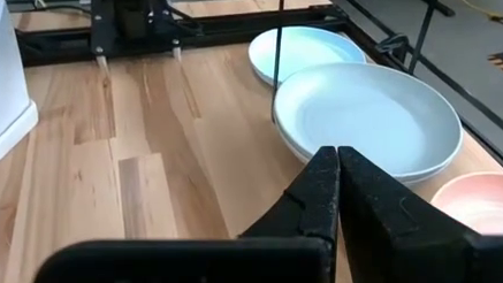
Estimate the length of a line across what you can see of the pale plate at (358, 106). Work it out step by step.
Real size: about 19.9 cm
Edges: (276, 99), (461, 138)
Apparent size = sqrt((461 - 276)^2 + (138 - 99)^2) = 189 px
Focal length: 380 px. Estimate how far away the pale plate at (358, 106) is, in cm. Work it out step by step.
Distance from the camera = focal length * real size / apparent size = 380 * 19.9 / 189 = 40.0 cm
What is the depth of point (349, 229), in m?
0.09
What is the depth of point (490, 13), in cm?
308.0
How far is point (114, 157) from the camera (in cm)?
40.8
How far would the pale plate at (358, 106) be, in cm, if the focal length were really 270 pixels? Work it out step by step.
Distance from the camera = focal length * real size / apparent size = 270 * 19.9 / 189 = 28.4 cm
